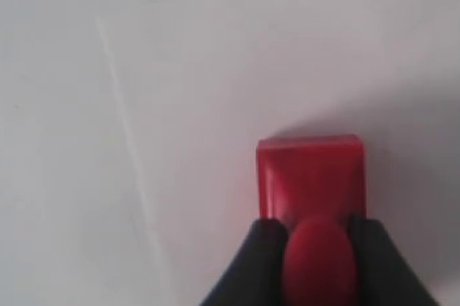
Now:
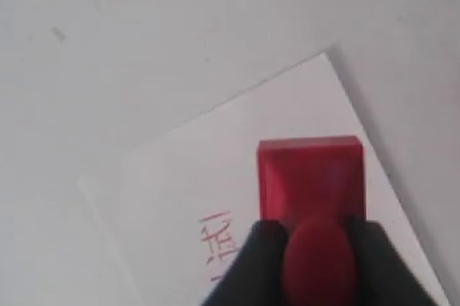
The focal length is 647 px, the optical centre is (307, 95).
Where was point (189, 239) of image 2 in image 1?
hidden
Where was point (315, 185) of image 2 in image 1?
moved
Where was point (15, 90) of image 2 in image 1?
out of view
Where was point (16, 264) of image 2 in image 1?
out of view
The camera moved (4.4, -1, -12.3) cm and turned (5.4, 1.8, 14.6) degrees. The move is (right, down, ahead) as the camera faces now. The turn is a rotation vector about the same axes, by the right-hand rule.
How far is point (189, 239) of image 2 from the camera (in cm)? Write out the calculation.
Match in image 1: hidden, so can't triangulate
Estimated depth: about 25.2 cm
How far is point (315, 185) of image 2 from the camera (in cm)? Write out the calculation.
Match in image 1: it moved, so can't triangulate
Estimated depth: about 11.5 cm
